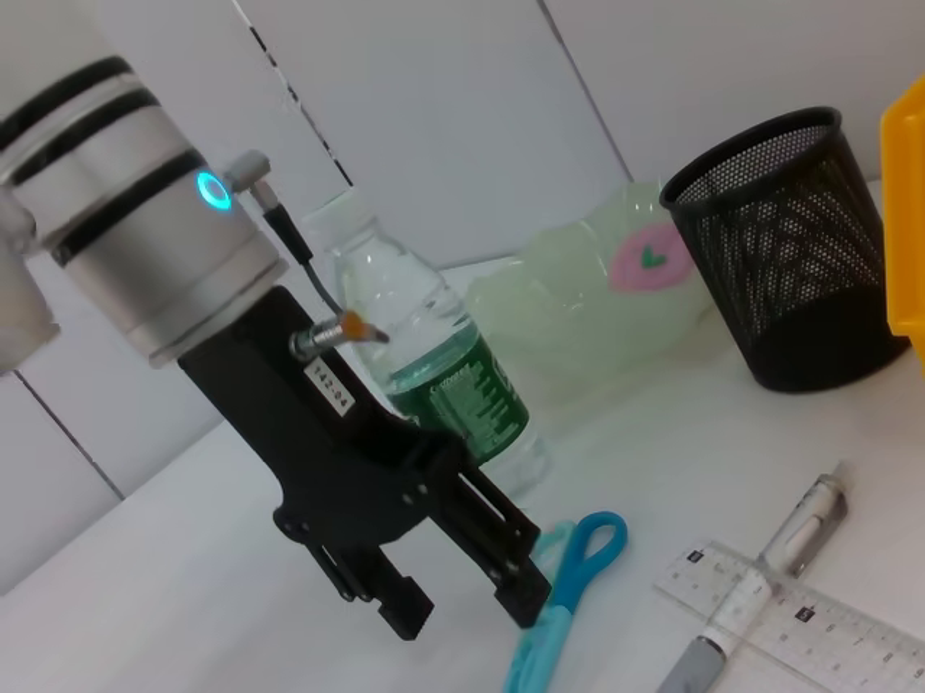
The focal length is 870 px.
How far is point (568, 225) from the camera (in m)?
0.65
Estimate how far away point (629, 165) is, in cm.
70.4
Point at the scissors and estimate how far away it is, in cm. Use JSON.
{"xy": [538, 653], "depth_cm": 32.9}
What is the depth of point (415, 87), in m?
0.83
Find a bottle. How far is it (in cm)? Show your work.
Position in the image: (438, 374)
Edge pixels: (328, 202), (518, 494)
Size in the image = √((518 − 328)² + (494 − 202)²) = 348 px
Physical size ≈ 17.4 cm
Distance = focal length × physical size ÷ size in the image = 870 × 17.4 ÷ 348 = 43.5 cm
